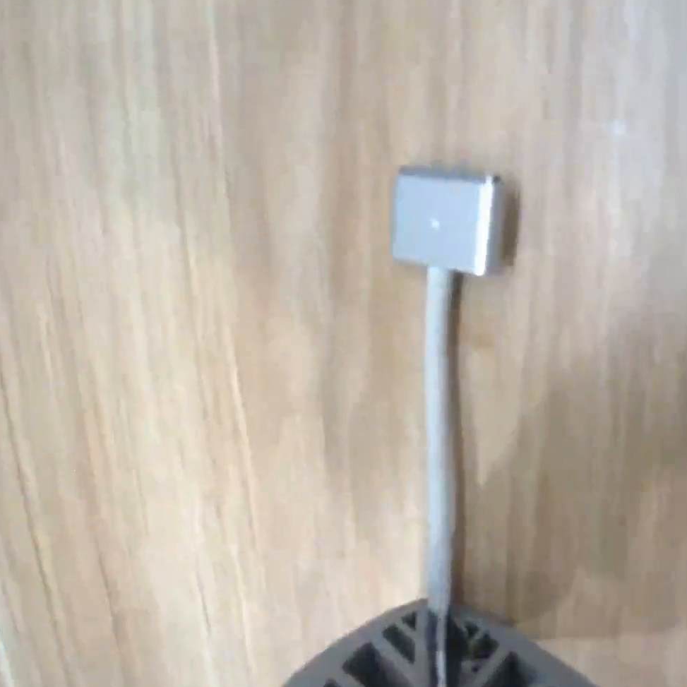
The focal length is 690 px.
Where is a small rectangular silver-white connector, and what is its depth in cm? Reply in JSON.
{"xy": [445, 210], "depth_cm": 9.6}
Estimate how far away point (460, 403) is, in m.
0.108
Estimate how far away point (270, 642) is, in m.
0.140
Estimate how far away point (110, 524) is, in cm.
14.9
